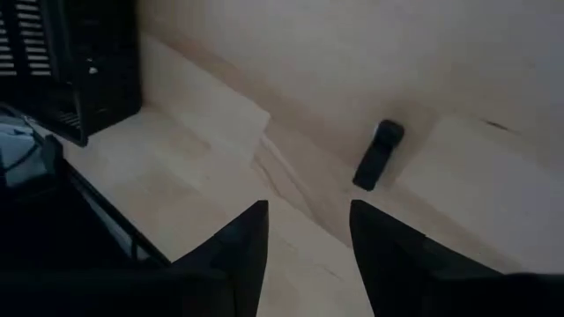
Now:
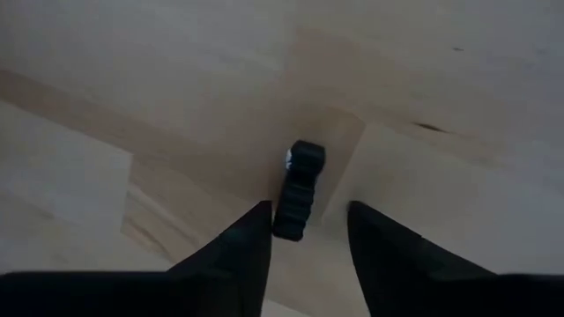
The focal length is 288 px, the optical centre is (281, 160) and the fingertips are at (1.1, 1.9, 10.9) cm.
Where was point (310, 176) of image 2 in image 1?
[388, 146]
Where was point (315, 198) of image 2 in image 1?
[388, 162]
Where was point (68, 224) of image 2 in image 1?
[216, 154]
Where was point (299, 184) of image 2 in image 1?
[380, 149]
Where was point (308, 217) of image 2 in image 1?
[381, 174]
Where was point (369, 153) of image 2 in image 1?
[440, 137]
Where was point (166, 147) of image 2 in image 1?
[293, 112]
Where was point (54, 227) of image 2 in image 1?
[206, 153]
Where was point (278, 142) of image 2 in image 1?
[372, 119]
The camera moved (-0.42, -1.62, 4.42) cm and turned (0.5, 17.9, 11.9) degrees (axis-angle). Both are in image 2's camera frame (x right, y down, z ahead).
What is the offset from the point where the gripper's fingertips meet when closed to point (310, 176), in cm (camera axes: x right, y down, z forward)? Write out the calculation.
In image 1: (388, 146)
Lens distortion: small
Without the rotation = (388, 146) rotated by (-0.5, -17.9, -11.9) degrees = (290, 138)
Shift in y = 138 - 176 = -38 px
Pixels from centre = 138 - 160 = -22 px
Depth = (focal length · move down - pixels from centre · move ahead) / shift = (288 · (-1.62) - (-22) · 4.42) / (-38) = (-466.56 - (-97.24)) / (-38) = -369.32 / (-38) = 9.7 cm
Right of the camera = (x - centre x) · depth / focal length = (310 - 281) · 9.7 / 288 = 1.0 cm
Down from the camera = (y - centre y) · depth / focal length = (176 - 160) · 9.7 / 288 = 0.5 cm
Offset = (right, down, depth) - fingertips = (1.0, 0.5, 9.7) - (1.1, 1.9, 10.9) = (-0.1, -1.4, -1.2) cm
Is that point where the fingertips would close? maybe
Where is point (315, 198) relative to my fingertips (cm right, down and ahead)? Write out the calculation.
In image 1: (388, 162)
Lens distortion: small
Without the rotation = (388, 162) rotated by (-0.5, -17.9, -11.9) degrees = (293, 153)
Shift in y = 153 - 198 = -45 px
Pixels from centre = 153 - 160 = -7 px
Depth = (focal length · move down - pixels from centre · move ahead) / shift = (288 · (-1.62) - (-7) · 4.42) / (-45) = (-466.56 - (-30.94)) / (-45) = -435.62 / (-45) = 9.7 cm
Right of the camera = (x - centre x) · depth / focal length = (315 - 281) · 9.7 / 288 = 1.1 cm
Down from the camera = (y - centre y) · depth / focal length = (198 - 160) · 9.7 / 288 = 1.3 cm
Offset = (right, down, depth) - fingertips = (1.1, 1.3, 9.7) - (1.1, 1.9, 10.9) = (0.0, -0.6, -1.2) cm
Is that point where the fingertips would close? yes
